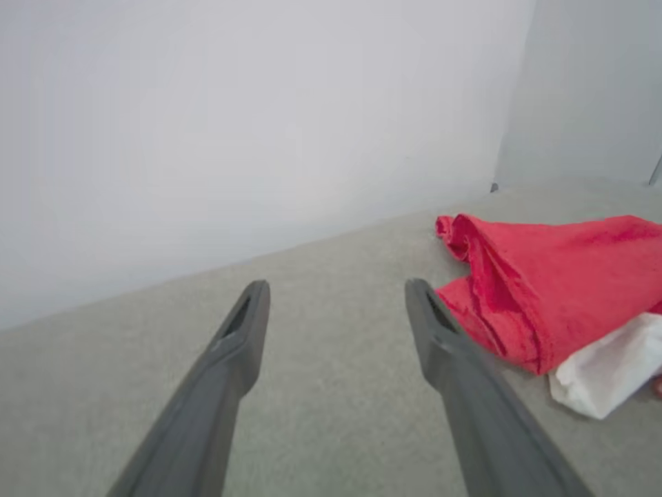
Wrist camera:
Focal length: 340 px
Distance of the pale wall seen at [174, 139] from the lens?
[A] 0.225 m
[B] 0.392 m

B

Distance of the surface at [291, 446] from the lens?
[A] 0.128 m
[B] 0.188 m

B

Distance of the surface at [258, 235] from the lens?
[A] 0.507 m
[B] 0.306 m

A

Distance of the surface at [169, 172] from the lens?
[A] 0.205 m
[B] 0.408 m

B

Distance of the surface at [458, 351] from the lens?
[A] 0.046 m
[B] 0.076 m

B

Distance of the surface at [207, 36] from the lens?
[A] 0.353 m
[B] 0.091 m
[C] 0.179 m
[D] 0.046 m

A

